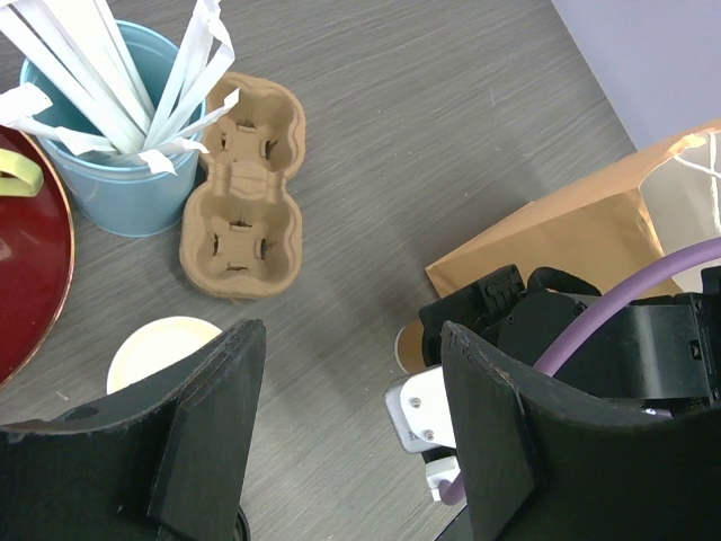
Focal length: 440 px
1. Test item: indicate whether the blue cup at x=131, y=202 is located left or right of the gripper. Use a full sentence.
Horizontally, the blue cup at x=131, y=202 is offset from the gripper to the left.
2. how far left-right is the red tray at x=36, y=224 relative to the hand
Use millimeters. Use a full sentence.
Seen from the wrist camera, the red tray at x=36, y=224 is offset from the fingertips by 270 millimeters left.
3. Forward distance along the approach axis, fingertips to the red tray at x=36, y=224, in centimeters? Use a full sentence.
Moving straight along its axis, the tool tip reaches the level of the red tray at x=36, y=224 after 18.9 centimeters.
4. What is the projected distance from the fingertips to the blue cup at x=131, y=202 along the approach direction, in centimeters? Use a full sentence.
In the gripper's forward direction, the gap from the tips to the blue cup at x=131, y=202 measures 16.9 centimeters.
